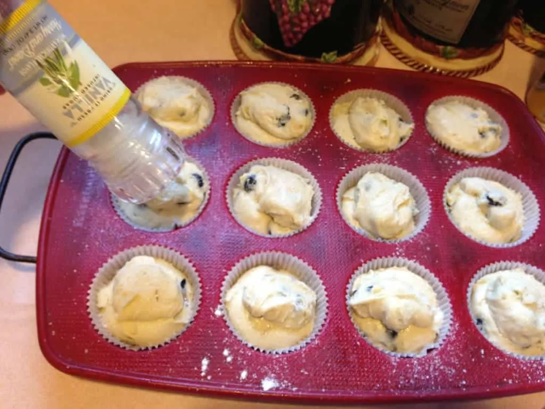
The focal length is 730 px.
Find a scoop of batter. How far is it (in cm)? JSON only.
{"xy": [146, 302], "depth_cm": 41.6}
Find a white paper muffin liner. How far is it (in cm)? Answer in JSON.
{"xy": [113, 270], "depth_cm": 44.1}
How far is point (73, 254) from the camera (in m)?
0.435
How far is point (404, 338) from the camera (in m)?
0.432
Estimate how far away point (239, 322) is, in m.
0.430
